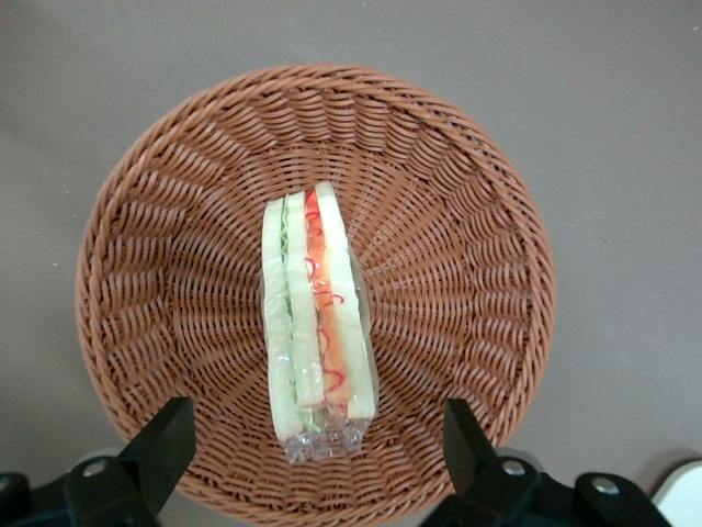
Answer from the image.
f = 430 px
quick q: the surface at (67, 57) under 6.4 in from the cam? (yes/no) No.
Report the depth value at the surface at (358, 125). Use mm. 270
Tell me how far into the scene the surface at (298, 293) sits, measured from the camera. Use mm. 218
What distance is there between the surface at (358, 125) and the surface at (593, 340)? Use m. 0.241
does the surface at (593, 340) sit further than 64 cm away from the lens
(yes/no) No.
